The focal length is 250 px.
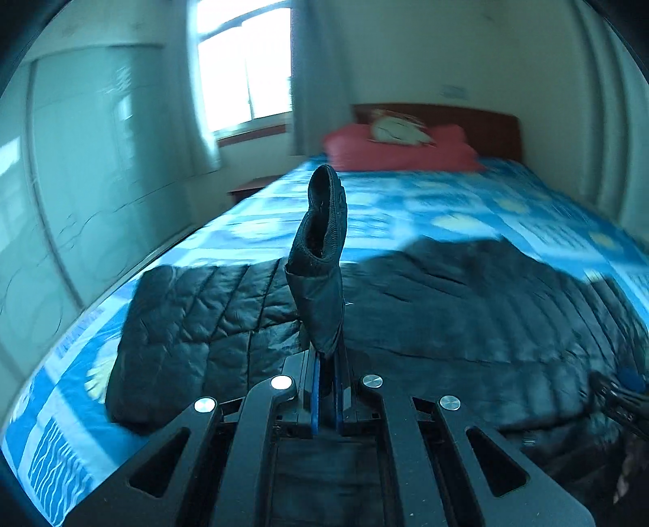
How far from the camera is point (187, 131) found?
66.67 inches

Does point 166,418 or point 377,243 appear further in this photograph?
point 377,243

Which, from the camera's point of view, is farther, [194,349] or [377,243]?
[377,243]

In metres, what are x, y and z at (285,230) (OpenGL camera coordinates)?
(-0.094, 0.093, -0.544)

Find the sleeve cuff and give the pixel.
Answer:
(320,260)

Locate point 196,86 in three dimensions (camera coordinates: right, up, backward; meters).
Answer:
(-1.130, 1.595, -1.453)

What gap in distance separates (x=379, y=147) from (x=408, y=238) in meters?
0.90

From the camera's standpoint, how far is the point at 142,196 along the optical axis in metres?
1.64

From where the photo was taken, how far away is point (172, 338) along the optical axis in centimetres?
22.1

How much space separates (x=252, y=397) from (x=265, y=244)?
44.7cm

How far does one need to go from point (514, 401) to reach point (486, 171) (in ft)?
4.09

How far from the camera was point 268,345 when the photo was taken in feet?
0.69

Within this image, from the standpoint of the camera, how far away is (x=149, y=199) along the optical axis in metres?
1.73

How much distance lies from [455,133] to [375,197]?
96.8cm

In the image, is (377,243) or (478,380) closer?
(478,380)

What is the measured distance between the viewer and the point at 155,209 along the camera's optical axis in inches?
71.44

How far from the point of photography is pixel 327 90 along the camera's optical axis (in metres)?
1.29

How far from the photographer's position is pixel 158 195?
5.947 feet
